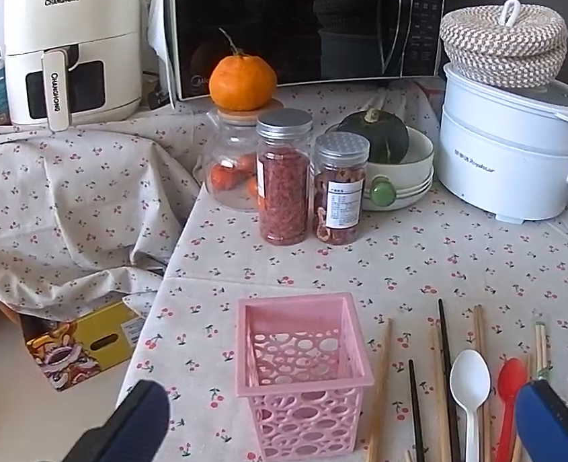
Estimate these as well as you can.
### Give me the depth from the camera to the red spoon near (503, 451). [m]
It's 0.249 m away.

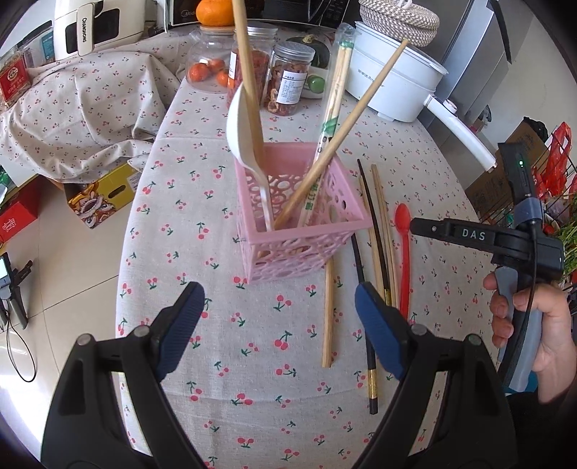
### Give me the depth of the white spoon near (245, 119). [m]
It's 0.112 m away.

